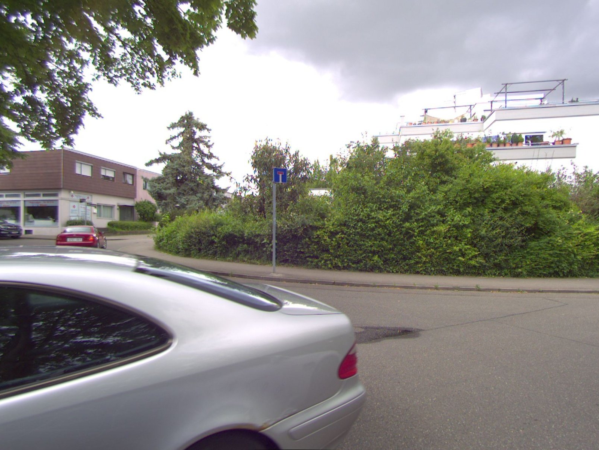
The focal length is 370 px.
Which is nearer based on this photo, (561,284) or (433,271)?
(561,284)

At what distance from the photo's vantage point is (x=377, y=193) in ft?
37.6

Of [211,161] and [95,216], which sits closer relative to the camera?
[211,161]

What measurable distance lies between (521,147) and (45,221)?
35.4 m

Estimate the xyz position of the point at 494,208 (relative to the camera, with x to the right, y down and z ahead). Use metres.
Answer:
(5.95, -0.48, 11.34)

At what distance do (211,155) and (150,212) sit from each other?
59.3 feet

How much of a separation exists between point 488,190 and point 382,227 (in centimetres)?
354

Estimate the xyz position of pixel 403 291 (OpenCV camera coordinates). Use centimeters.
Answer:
(244, 149, 865)

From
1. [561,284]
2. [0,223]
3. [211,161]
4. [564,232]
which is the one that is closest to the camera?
[561,284]

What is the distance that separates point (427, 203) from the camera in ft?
37.5

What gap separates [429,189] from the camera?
1237cm

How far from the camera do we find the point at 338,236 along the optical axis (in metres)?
11.7

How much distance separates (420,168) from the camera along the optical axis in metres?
12.4

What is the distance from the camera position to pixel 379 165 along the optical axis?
11961mm

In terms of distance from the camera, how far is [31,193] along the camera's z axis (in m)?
37.0

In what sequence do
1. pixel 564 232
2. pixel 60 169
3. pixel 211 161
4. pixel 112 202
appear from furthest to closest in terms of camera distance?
1. pixel 112 202
2. pixel 60 169
3. pixel 211 161
4. pixel 564 232

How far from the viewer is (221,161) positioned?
929 inches

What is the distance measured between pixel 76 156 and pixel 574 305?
35.8 meters

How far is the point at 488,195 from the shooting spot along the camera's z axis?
37.4ft

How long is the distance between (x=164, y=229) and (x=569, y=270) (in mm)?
15742

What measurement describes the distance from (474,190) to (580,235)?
381cm

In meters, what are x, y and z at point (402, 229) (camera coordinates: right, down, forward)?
(3.15, 0.14, 11.34)

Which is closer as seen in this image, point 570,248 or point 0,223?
point 570,248
